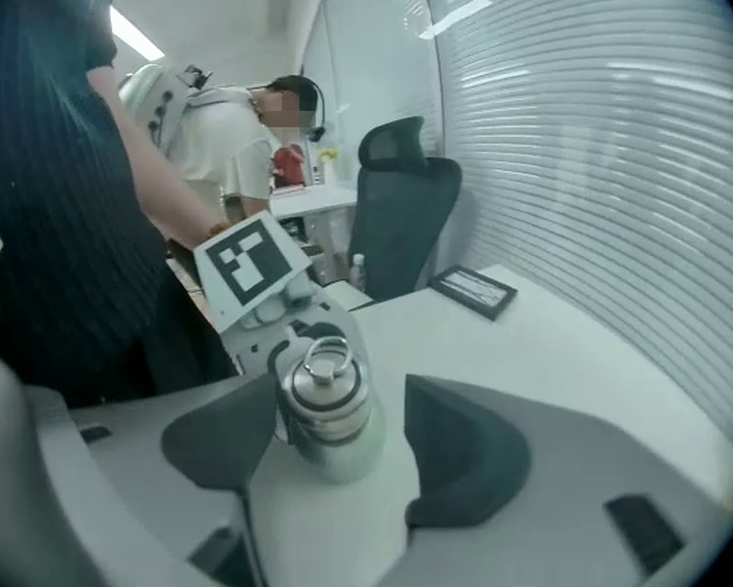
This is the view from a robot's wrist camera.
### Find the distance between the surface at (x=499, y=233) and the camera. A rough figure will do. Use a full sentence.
Looking through the camera, the surface at (x=499, y=233) is about 506 mm away.

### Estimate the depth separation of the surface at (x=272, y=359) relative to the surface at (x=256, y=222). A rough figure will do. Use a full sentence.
The depth offset of the surface at (x=272, y=359) relative to the surface at (x=256, y=222) is 28 mm.

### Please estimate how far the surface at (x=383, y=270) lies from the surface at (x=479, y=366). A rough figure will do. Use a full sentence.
The surface at (x=479, y=366) lies at a distance from the surface at (x=383, y=270) of about 532 mm.

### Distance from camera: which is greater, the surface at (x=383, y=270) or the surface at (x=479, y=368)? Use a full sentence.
Between the surface at (x=383, y=270) and the surface at (x=479, y=368), the one lying at greater depth is the surface at (x=383, y=270).

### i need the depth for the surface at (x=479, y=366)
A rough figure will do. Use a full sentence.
Seen from the camera, the surface at (x=479, y=366) lies at a depth of 268 mm.

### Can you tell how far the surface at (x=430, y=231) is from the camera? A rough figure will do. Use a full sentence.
From the viewpoint of this photo, the surface at (x=430, y=231) is 572 mm away.

